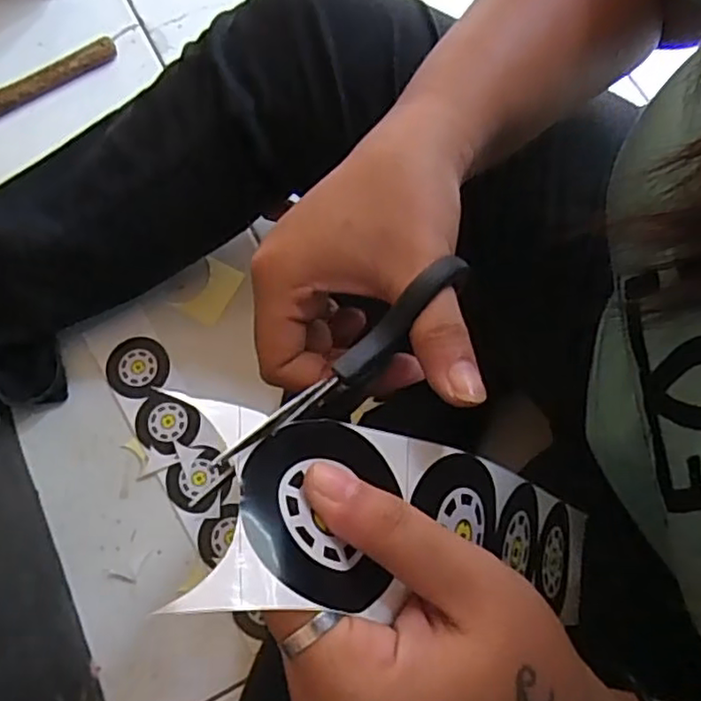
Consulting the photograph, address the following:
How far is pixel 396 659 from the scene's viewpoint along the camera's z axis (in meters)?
0.157

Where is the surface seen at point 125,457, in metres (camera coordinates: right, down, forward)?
(-0.184, 0.087, 0.522)

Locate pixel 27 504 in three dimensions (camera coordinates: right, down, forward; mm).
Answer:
(-250, 119, 497)

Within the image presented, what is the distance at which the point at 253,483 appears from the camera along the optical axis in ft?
0.554

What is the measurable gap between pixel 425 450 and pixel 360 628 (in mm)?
61

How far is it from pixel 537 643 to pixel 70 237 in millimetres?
413

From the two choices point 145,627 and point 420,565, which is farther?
point 145,627

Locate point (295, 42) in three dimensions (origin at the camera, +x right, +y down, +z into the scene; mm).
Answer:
(-35, -193, 401)

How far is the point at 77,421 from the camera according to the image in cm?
53.0

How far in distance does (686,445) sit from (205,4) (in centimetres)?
61.9

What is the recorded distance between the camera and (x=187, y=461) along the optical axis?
522 mm

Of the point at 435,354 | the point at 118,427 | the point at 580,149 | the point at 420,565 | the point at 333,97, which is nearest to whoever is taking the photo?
the point at 420,565

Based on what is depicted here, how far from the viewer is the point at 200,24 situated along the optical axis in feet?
2.103

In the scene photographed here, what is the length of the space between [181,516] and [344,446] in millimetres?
362

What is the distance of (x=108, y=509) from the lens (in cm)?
51.2

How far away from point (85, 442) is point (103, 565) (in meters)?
0.099

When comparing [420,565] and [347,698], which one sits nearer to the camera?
[347,698]

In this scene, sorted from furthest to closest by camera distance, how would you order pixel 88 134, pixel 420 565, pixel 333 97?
pixel 88 134, pixel 333 97, pixel 420 565

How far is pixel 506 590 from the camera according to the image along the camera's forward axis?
0.173 m

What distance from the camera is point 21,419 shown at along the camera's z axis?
52.8 centimetres

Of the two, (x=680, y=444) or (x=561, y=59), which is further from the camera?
(x=561, y=59)

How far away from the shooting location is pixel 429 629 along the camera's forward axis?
167 mm

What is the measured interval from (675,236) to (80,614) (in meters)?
0.481
